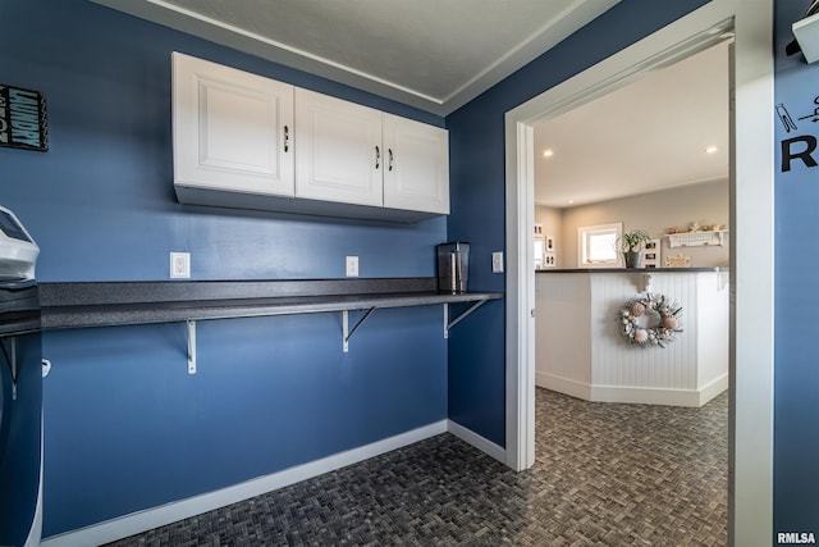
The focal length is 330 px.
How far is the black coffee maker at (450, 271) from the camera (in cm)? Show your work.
Endpoints: (453, 242), (453, 293)
Physical size ≈ 35.0 cm
Size in pixels = 293 − 242 = 51 px
Distance = focal length × physical size / size in pixels = 330 × 35.0 / 51 = 226.5 cm
